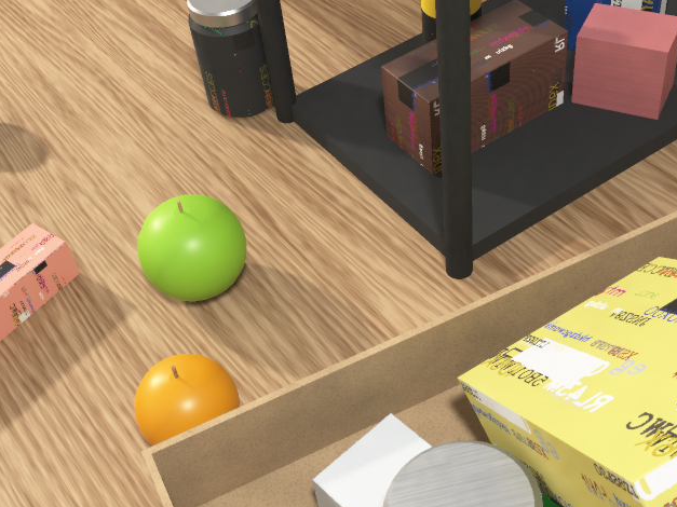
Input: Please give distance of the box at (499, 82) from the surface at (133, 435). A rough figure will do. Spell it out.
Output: fifteen inches
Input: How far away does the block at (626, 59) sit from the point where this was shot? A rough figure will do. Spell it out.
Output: thirty-two inches
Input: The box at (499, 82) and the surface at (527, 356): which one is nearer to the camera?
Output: the surface at (527, 356)
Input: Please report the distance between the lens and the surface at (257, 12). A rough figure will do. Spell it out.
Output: thirty-three inches
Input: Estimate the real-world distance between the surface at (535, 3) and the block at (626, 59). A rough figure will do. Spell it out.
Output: seven inches
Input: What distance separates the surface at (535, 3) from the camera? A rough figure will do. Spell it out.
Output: thirty-eight inches
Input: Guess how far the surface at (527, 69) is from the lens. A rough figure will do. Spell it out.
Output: thirty-two inches
